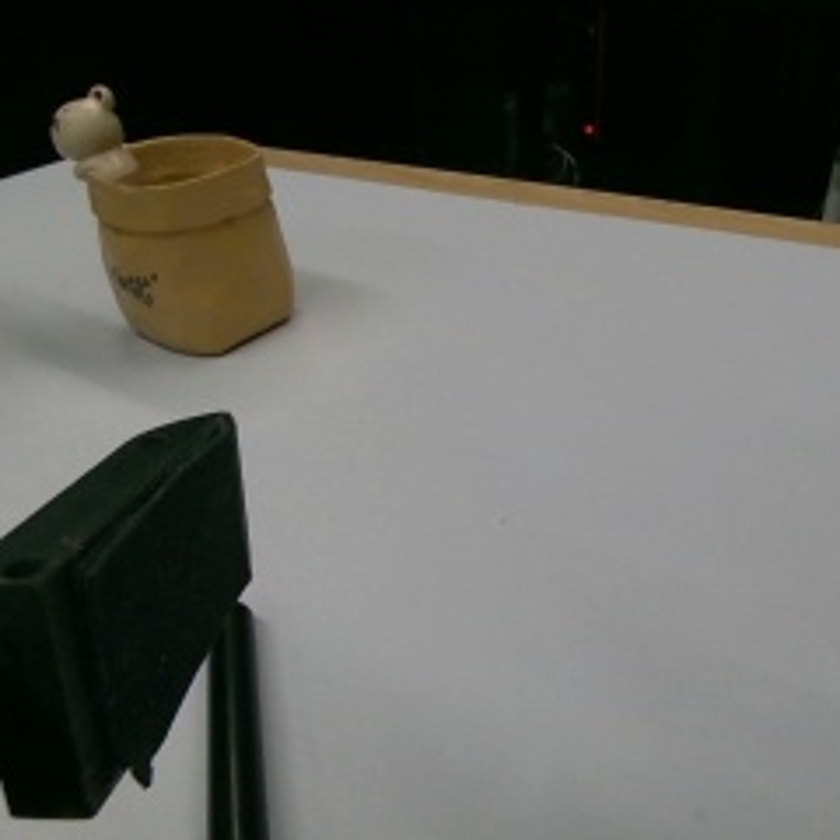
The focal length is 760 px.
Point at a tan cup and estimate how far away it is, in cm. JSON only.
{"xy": [194, 246], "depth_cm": 30.7}
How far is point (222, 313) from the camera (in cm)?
32.5
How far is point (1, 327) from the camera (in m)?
0.369
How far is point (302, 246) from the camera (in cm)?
44.0
